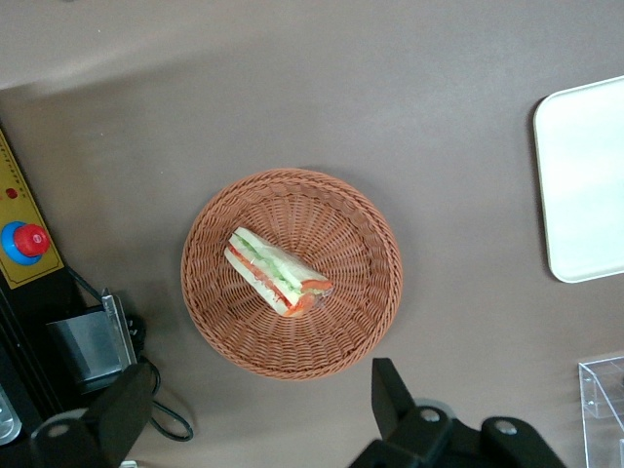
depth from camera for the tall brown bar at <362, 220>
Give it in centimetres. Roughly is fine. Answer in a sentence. The camera can't see the tall brown bar from here.
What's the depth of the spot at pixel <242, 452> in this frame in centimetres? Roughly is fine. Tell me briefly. Roughly 63 centimetres.
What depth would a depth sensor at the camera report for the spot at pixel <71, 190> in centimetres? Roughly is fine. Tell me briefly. Around 53 centimetres.
